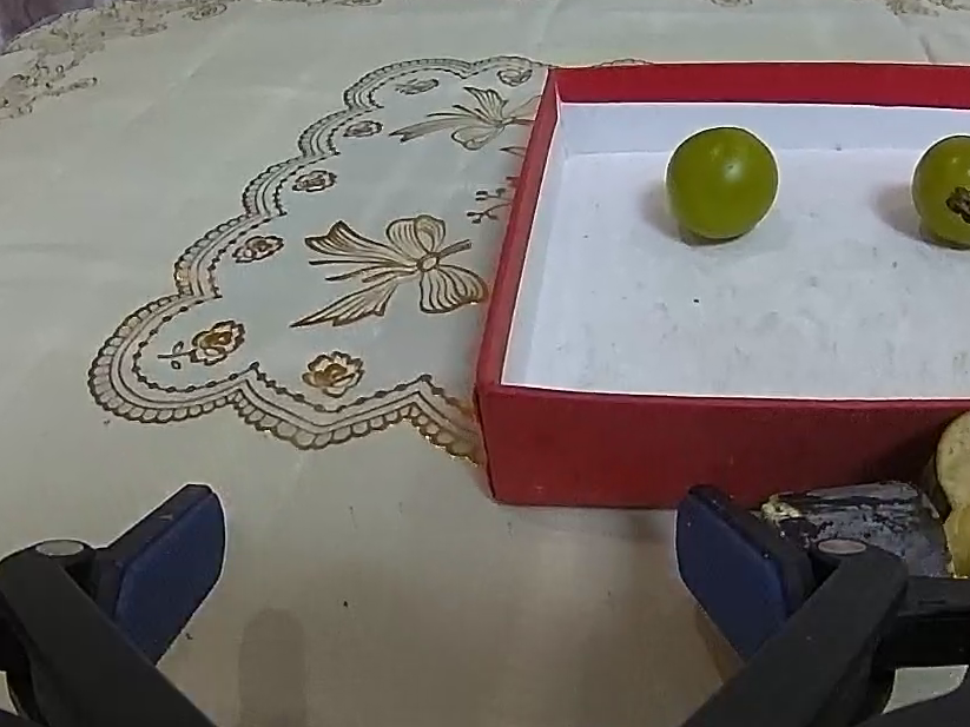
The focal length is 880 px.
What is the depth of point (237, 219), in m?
0.327
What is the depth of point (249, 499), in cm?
20.2
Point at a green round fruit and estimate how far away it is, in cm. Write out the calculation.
Pixel: (725, 177)
Opposite edges: (721, 127), (721, 239)
Apparent size = 239 - 127 = 112 px
Real size ~ 3.4 cm
Distance = focal length * real size / apparent size = 880 * 3.4 / 112 = 26.7 cm
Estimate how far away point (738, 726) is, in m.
0.062
